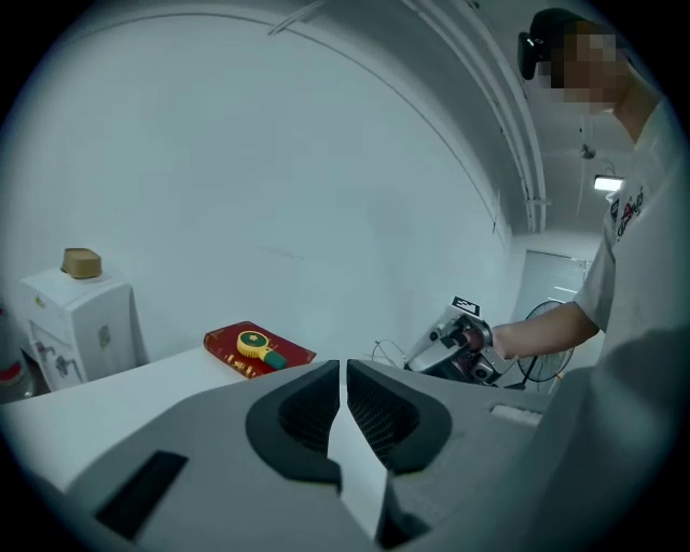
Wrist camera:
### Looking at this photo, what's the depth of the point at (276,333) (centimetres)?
The depth is 60.2 centimetres.

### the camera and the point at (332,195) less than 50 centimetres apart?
no

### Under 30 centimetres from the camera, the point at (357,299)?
no

